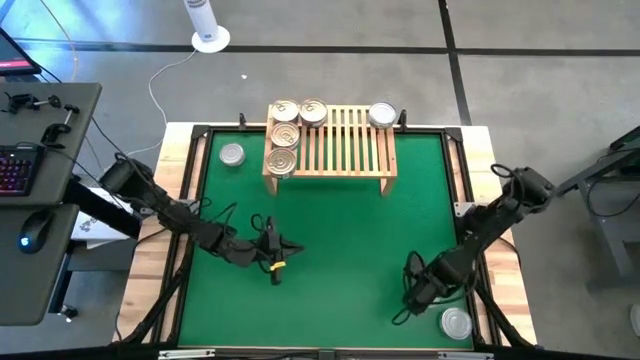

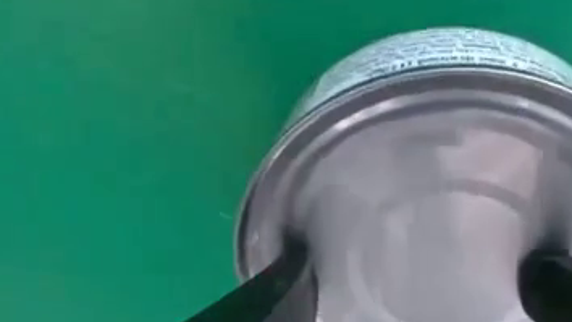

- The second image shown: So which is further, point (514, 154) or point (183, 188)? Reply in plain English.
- Of point (514, 154) and point (183, 188), the one farther from the camera is point (183, 188).
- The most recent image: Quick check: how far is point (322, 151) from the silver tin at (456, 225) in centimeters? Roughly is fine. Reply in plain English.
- Point (322, 151) and the silver tin at (456, 225) are 3 cm apart.
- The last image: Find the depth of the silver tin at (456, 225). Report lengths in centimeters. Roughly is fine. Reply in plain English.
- The distance from the camera to the silver tin at (456, 225) is 9 cm.
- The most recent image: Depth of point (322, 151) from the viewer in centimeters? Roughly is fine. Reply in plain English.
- The depth of point (322, 151) is 9 cm.
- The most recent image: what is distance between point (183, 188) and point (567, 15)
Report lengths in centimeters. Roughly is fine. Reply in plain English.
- A string stretched from point (183, 188) to point (567, 15) would measure 10 cm.
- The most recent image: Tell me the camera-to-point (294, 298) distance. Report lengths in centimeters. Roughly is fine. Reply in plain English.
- The estimated depth of point (294, 298) from the camera is 9 cm.
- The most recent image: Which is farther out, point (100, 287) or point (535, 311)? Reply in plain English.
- Seen from the camera, of point (100, 287) and point (535, 311) the further one is point (100, 287).
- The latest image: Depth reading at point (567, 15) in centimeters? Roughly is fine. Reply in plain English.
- From where the picture was taken, point (567, 15) is about 10 cm away.
